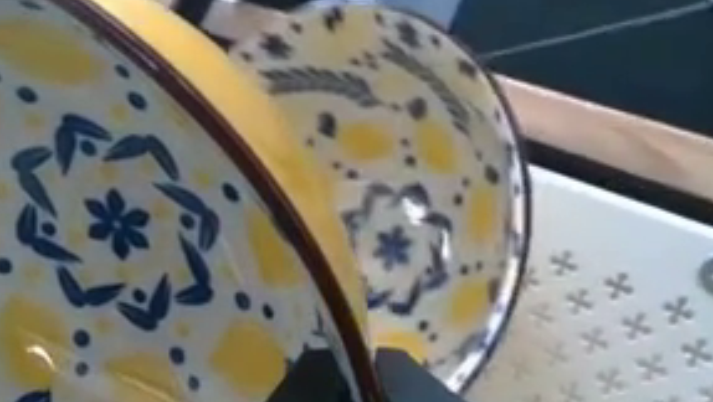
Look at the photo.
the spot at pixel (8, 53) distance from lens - 0.125 meters
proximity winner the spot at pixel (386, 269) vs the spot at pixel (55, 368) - The spot at pixel (55, 368)
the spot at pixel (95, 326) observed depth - 0.145 meters
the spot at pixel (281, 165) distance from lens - 0.094 meters
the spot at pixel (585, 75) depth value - 0.774 meters
